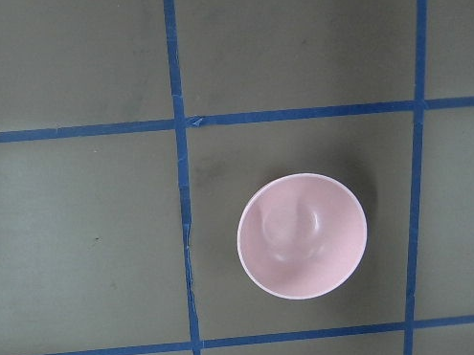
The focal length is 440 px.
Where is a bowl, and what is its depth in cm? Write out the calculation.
Position in the image: (302, 232)
Edge pixels: (302, 173), (302, 299)
Apparent span = 299 - 173 = 126 px
Actual span: about 11.8 cm
Depth = focal length * actual span / apparent span = 440 * 11.8 / 126 = 41.2 cm
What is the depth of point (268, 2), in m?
0.408
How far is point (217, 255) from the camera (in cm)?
46.4
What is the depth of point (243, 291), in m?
0.474
